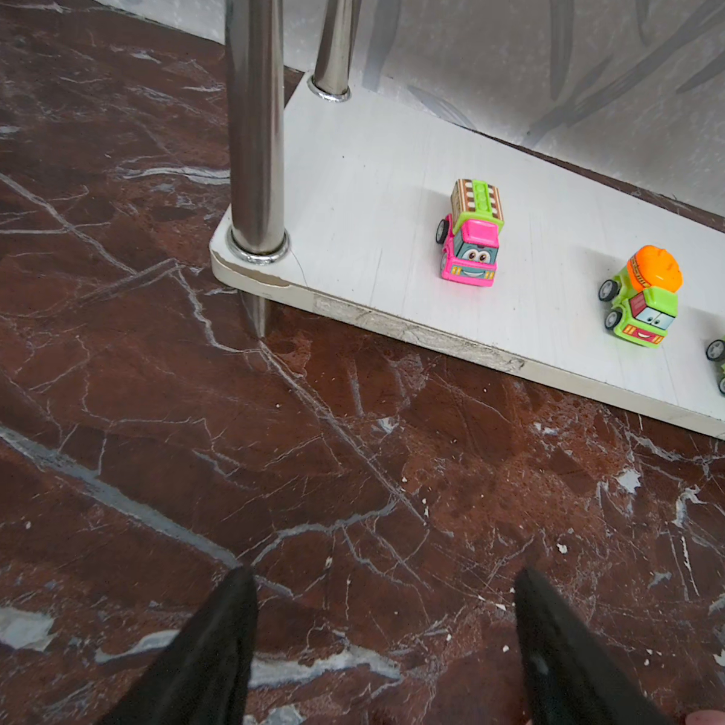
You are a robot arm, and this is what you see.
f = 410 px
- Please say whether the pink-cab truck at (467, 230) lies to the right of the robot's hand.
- Yes.
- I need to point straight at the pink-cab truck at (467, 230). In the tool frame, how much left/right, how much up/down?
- Right by 43 mm, then up by 49 mm.
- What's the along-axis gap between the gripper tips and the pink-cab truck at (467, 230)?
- 157 mm.
